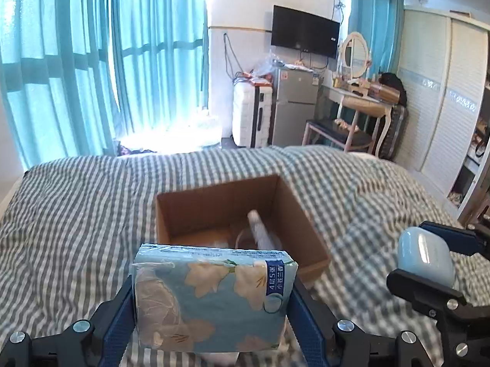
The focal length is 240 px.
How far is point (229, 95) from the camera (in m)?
2.13
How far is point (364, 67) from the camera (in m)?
1.80
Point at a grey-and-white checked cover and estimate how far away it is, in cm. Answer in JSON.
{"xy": [67, 223], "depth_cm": 43.4}
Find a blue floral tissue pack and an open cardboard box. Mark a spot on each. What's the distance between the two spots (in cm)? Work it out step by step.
Blue floral tissue pack: pixel (214, 297), depth ≈ 9.6 cm
Open cardboard box: pixel (315, 239), depth ≈ 32.0 cm
Offset in the image plane ≈ 14.7 cm
Depth offset = 32.0 - 9.6 = 22.4 cm
Straight-line distance = sqrt(offset in the image plane^2 + depth offset^2) = sqrt(14.7^2 + 22.4^2) = 26.8 cm
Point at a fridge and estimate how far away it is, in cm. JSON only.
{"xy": [293, 111], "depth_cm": 188.3}
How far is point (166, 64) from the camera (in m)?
1.94
